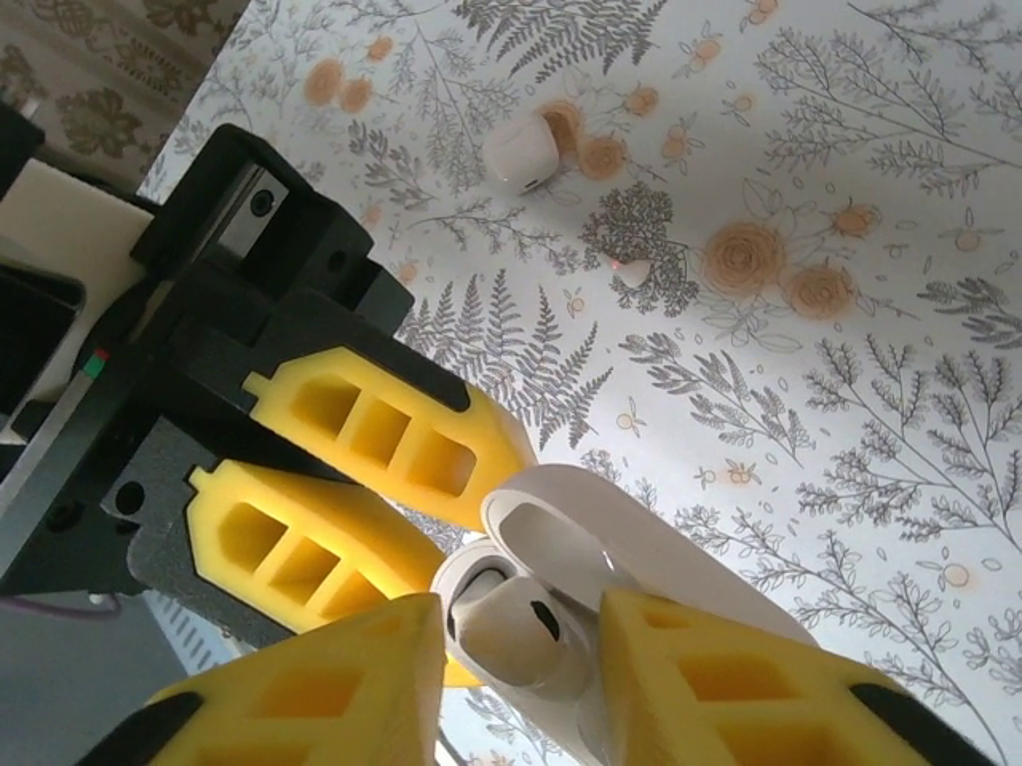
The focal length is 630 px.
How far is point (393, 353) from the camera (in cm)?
11.1
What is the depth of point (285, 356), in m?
0.114
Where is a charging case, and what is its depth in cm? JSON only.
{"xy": [562, 527], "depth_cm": 9.6}
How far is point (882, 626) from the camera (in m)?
0.270
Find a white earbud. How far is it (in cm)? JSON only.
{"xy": [519, 150], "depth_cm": 37.1}
